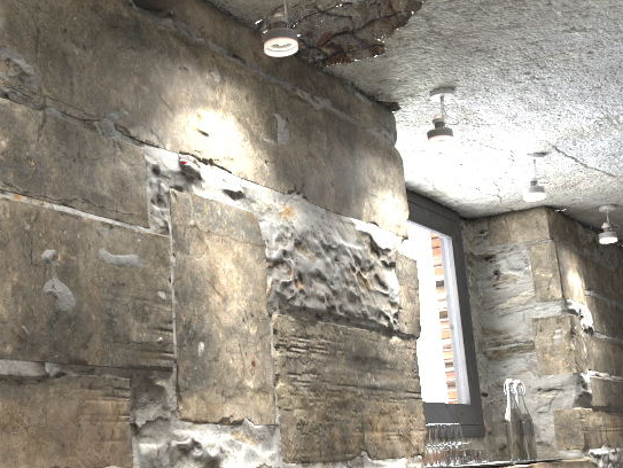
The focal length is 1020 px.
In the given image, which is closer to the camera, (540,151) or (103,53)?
(103,53)

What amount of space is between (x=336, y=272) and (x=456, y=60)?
69 centimetres

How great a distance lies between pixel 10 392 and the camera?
5.16ft

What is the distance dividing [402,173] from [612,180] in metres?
1.44

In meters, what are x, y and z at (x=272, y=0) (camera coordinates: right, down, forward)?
(-0.09, -0.54, 2.34)

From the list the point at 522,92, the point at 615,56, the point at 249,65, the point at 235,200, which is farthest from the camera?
the point at 522,92

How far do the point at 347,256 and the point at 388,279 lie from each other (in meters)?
0.26

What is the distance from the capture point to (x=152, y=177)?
79.2 inches

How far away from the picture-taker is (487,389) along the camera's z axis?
455 cm

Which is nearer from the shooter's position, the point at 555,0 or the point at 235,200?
the point at 235,200

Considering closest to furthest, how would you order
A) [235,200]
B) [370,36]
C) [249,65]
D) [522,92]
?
[235,200] < [249,65] < [370,36] < [522,92]

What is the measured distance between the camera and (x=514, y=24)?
2.61 meters

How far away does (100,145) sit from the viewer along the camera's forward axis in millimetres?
1875

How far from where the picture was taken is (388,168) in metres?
3.06

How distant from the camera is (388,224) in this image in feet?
9.80

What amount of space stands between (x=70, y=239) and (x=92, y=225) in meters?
0.07

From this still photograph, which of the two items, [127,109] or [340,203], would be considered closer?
[127,109]

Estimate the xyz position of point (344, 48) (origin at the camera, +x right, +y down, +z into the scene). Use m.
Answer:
(0.09, -0.49, 2.70)

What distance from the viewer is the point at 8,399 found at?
1.57 m

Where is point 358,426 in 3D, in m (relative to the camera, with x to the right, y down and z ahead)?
(0.11, 0.48, 2.60)

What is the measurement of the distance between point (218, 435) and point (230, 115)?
2.36ft

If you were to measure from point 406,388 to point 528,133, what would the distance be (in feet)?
3.63

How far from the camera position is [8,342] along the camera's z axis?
1578 mm
